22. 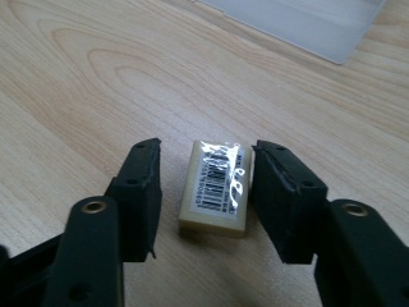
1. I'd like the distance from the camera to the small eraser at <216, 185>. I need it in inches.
4.0 in.
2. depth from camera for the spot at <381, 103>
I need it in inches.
5.4 in.
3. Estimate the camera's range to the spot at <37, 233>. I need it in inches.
3.9 in.
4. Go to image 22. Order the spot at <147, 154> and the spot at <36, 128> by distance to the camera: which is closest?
The spot at <147, 154>.
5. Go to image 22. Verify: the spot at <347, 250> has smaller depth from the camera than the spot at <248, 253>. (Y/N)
Y.
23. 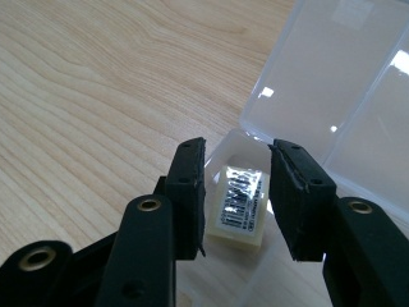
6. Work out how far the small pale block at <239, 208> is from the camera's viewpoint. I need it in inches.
3.7 in.
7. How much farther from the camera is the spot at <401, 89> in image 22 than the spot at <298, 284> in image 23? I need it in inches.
1.2 in.
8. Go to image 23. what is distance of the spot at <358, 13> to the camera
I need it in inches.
4.1 in.
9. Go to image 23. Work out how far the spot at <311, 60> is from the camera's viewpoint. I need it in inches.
4.6 in.
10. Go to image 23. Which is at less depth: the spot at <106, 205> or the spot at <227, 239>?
The spot at <227, 239>.
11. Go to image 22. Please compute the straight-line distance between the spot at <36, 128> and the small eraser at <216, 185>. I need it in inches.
3.4 in.
